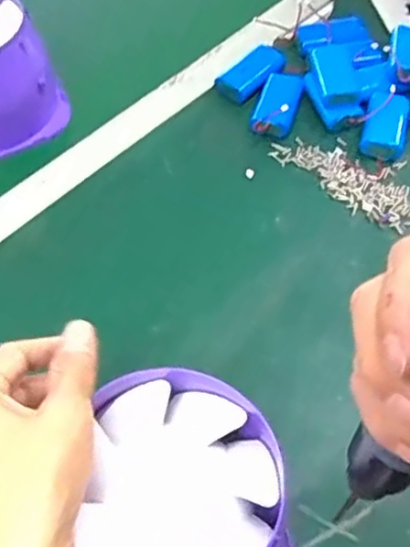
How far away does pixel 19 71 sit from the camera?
1.793ft

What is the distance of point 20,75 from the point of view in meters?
0.549

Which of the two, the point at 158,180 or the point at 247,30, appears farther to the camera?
the point at 247,30

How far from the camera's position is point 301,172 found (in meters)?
0.553

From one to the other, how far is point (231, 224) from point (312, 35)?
0.236 metres

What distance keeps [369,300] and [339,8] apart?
0.558 metres

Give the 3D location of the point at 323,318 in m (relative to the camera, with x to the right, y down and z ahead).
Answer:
(0.088, 0.033, 0.475)

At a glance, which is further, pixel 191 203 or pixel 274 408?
pixel 191 203

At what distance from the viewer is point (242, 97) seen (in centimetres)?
59.2

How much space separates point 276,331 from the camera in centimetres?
47.6

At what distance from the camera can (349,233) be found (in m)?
0.515

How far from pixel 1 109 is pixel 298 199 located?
27.0 cm

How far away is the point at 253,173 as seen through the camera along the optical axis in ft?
1.810

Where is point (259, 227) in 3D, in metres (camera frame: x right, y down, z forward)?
(0.044, -0.037, 0.518)

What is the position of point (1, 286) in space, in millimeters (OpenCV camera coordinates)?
(-151, 9, 477)

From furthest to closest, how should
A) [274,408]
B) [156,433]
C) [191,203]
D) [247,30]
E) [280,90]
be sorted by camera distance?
[247,30] → [280,90] → [191,203] → [274,408] → [156,433]

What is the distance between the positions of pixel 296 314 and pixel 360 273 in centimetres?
6.0

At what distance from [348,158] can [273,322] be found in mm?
172

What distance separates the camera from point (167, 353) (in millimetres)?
468

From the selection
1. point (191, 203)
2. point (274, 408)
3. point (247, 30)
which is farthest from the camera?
point (247, 30)

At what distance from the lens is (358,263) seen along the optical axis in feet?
1.627

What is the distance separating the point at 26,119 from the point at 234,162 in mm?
190
